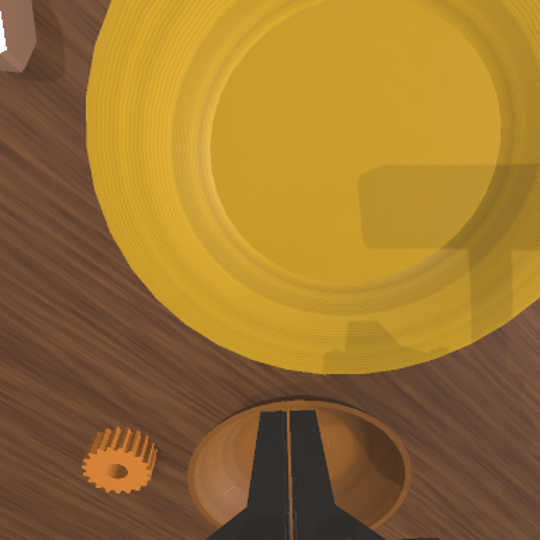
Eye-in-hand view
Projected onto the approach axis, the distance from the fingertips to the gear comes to 3.4 in.
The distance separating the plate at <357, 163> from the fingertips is 4.2 in.
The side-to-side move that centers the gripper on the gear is 3.1 in left.
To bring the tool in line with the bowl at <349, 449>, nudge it right.
